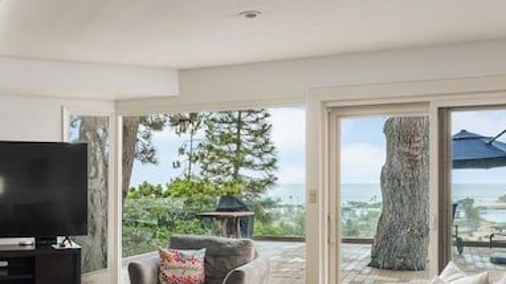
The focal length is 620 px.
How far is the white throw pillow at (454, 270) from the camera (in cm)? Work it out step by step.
Edges: (456, 264), (441, 280)
Physical size ≈ 13.1 cm
Size in the image = √((456 - 441)² + (280 - 264)²) = 22 px
Depth = focal length × physical size / size in the image = 620 × 13.1 / 22 = 369.2 cm
